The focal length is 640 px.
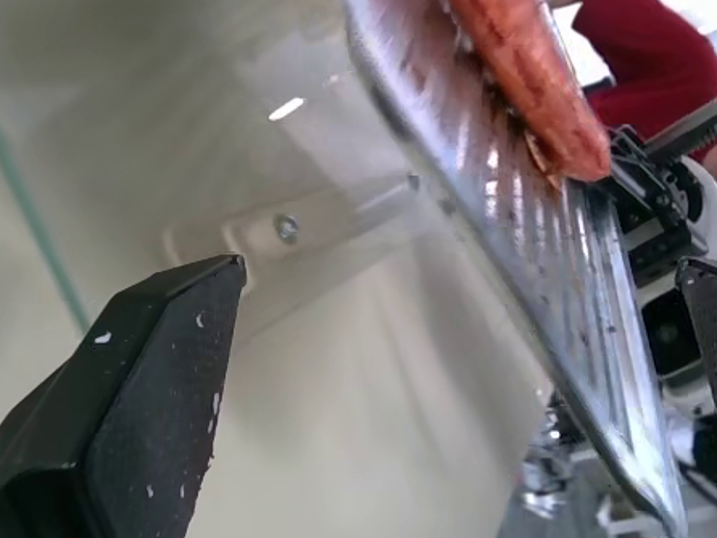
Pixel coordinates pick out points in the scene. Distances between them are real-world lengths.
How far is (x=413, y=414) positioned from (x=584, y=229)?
12.9 cm

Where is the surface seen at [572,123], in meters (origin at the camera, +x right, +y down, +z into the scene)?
(0.056, -0.038, 0.161)

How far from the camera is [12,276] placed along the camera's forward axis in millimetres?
148

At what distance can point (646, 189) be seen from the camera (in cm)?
24.4

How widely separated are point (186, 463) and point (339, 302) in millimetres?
178

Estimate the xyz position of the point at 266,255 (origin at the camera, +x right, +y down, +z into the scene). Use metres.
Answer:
(-0.032, -0.005, 0.227)

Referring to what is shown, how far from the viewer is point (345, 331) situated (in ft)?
0.83

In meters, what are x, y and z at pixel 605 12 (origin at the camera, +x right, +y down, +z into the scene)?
(0.406, -0.424, 0.997)

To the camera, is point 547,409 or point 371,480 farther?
point 547,409

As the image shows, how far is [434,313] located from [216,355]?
9.57 inches

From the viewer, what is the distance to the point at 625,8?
98.2 centimetres

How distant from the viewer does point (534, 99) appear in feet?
0.50

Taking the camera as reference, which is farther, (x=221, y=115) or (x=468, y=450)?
(x=468, y=450)

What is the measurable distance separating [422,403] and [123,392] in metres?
0.23

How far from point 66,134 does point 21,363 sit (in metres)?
0.06

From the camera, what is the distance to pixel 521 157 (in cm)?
15.8

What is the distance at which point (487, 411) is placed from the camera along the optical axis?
346 mm

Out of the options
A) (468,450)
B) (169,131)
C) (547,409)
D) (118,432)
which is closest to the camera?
(118,432)

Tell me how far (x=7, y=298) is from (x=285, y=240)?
10.7cm

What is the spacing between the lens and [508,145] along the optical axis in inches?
5.94

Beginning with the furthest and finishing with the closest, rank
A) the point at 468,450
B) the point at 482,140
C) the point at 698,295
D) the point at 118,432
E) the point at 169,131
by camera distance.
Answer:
the point at 468,450 > the point at 169,131 > the point at 482,140 > the point at 698,295 > the point at 118,432

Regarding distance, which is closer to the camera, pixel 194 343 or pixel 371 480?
pixel 194 343

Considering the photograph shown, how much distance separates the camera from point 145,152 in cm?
19.4
